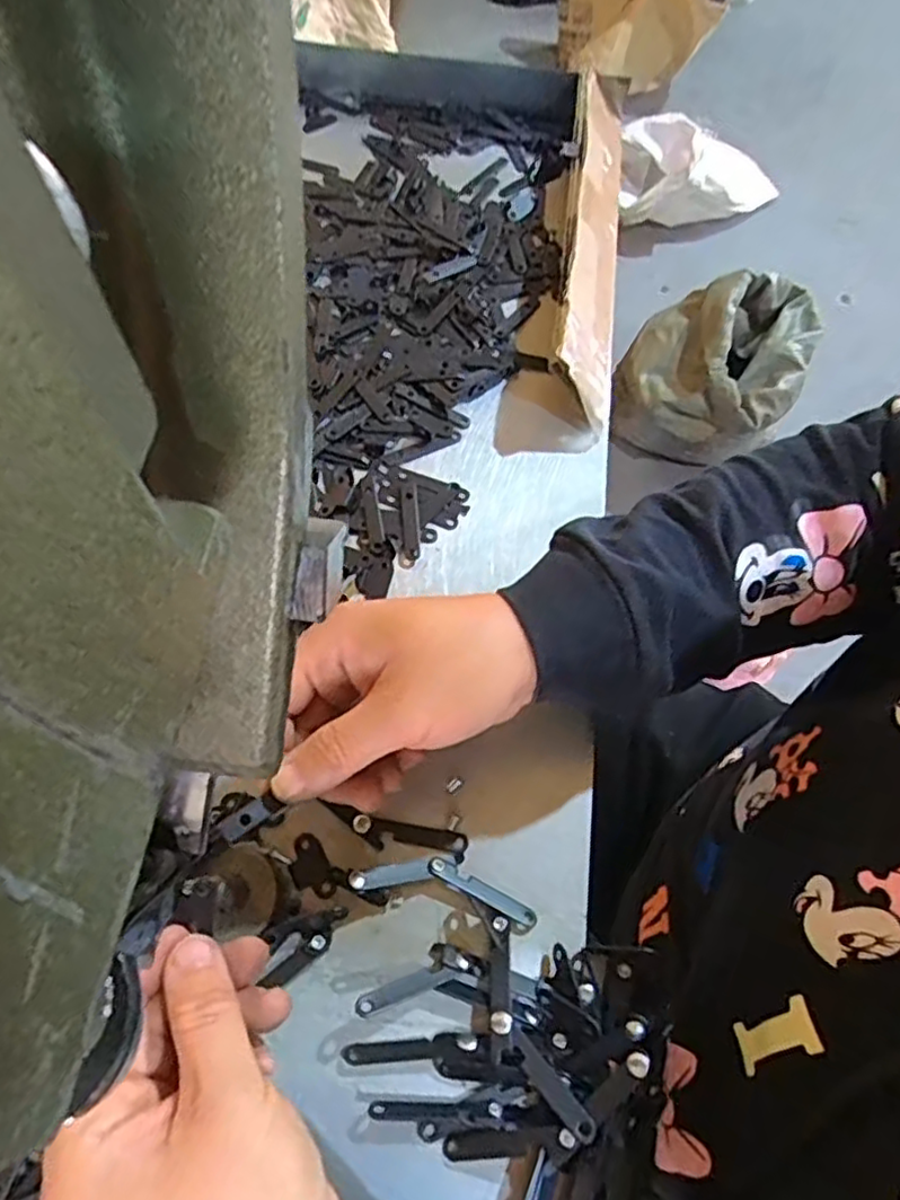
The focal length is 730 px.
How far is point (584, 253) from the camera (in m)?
0.467
